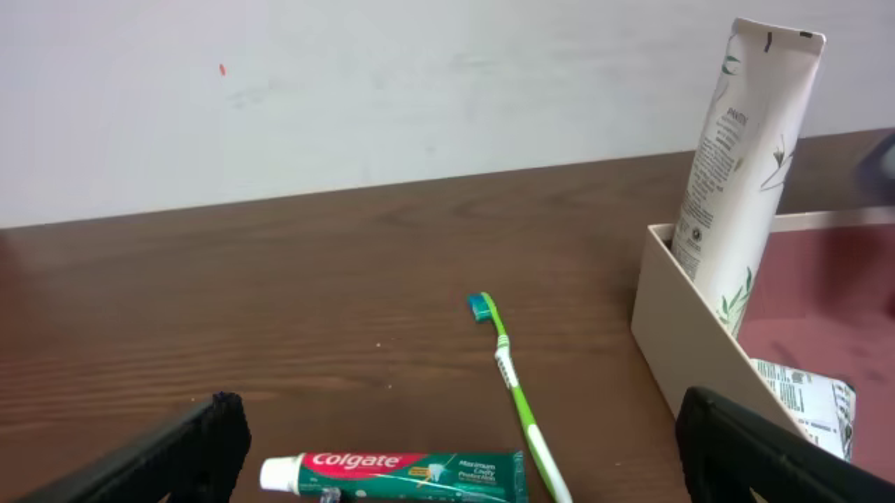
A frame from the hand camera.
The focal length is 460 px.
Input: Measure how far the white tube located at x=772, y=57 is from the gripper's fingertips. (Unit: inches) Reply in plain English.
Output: The separation between the fingertips and the white tube located at x=772, y=57 measures 8.8 inches.
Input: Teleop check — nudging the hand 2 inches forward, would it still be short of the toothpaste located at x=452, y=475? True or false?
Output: true
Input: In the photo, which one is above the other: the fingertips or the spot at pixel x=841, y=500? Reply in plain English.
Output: In the photo, the fingertips are above the spot at pixel x=841, y=500.
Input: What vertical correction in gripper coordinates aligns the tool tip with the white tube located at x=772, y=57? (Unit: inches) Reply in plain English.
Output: The gripper's vertical error to the white tube located at x=772, y=57, expressed in its own frame, is 2.4 inches up.
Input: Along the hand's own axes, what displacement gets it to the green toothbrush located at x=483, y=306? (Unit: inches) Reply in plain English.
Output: Measured from the fingertips in the tool frame, the green toothbrush located at x=483, y=306 lies 1.0 inches to the right, 5.2 inches down and 9.7 inches forward.
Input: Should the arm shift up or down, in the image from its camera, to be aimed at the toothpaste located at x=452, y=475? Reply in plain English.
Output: From the wrist cam's viewpoint, getting the tool on the toothpaste located at x=452, y=475 means going down.
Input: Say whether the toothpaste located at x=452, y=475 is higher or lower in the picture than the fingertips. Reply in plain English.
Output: The toothpaste located at x=452, y=475 is lower in the picture.
